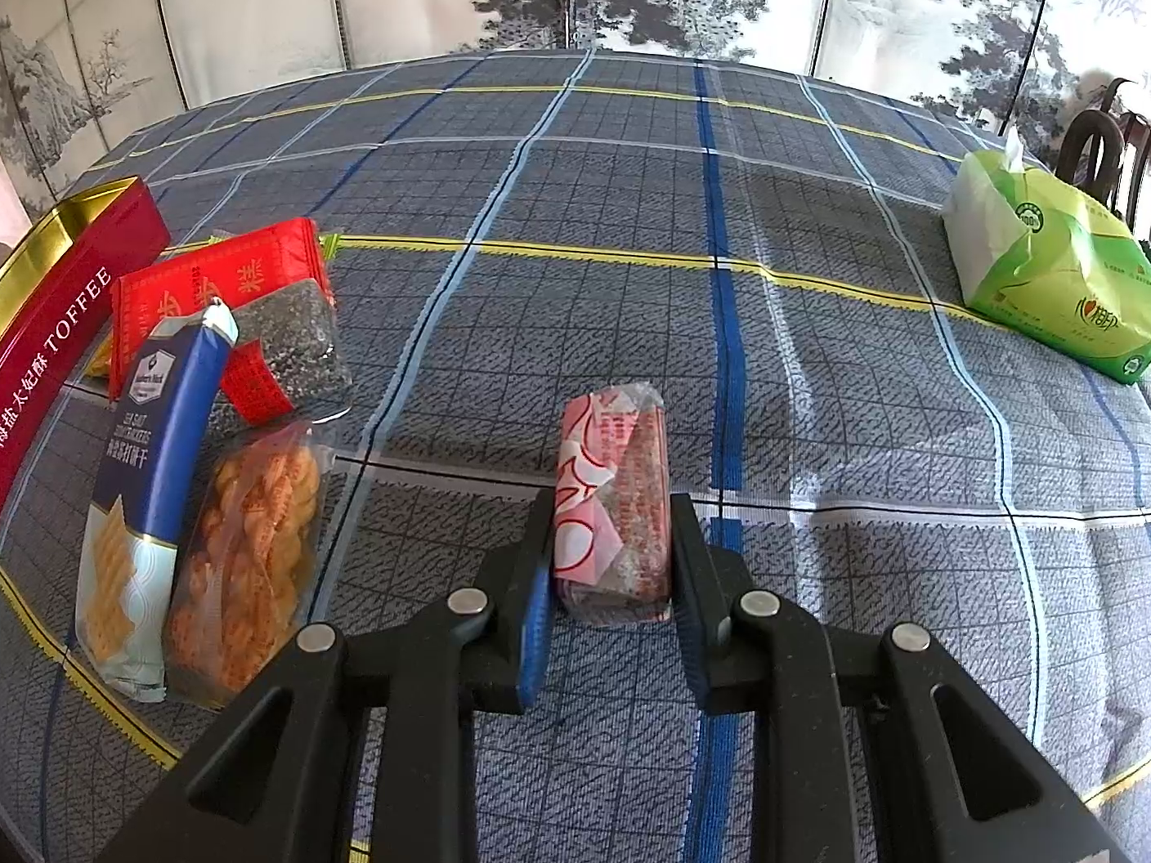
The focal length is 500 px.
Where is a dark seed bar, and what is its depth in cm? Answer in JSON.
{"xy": [293, 341], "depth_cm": 13.4}
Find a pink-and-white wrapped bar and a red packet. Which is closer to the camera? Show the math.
Pink-and-white wrapped bar: pixel (611, 504), depth ≈ 9.9 cm
Red packet: pixel (211, 283), depth ≈ 15.3 cm
Comparison: 9.9 < 15.3
Closer to the camera: pink-and-white wrapped bar
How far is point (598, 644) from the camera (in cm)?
10.5
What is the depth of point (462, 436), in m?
0.143
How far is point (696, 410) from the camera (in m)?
0.150
